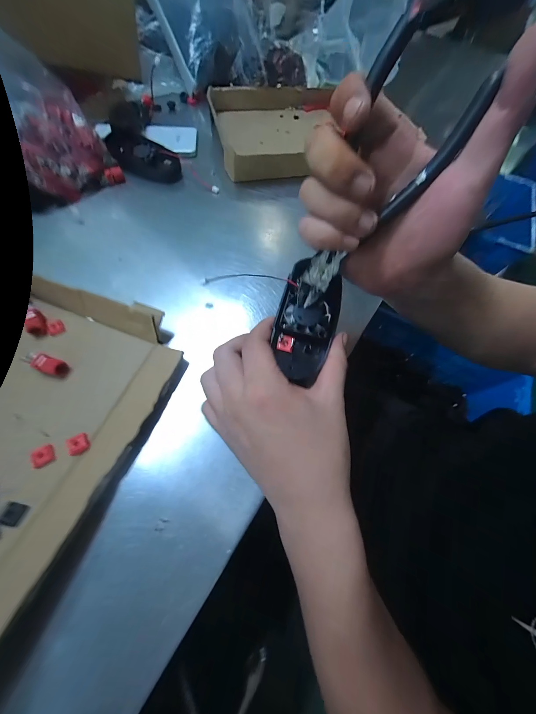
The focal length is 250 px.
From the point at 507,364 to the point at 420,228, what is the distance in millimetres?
239

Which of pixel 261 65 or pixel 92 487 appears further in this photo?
pixel 261 65

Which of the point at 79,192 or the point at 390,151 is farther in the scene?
the point at 79,192

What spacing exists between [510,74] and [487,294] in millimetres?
146

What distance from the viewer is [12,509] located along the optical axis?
0.17 meters

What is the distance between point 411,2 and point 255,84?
0.93 meters

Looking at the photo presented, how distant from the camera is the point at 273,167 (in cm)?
35.8

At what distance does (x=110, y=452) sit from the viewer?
19.4 cm

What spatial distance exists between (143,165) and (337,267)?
14.09 inches

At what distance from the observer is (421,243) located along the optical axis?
16.3 centimetres

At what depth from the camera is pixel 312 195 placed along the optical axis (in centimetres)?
15.5

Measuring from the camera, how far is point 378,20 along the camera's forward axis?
50.0cm

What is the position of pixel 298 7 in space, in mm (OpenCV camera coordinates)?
(85, -990, 702)

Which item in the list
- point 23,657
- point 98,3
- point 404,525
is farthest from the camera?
point 98,3

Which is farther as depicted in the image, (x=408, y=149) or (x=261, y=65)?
(x=261, y=65)

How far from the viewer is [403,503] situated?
0.34m

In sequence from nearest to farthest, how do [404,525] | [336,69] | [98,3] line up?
[404,525] → [98,3] → [336,69]

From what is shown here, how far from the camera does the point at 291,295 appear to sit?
0.693ft

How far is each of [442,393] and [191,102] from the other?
1.14m

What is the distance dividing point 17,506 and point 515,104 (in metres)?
0.38

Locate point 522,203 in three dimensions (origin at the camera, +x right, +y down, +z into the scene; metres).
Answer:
(1.514, -0.913, 1.474)

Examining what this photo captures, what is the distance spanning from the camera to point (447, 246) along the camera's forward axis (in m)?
0.16

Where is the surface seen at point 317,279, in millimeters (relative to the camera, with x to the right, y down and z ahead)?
(38, -60, 191)
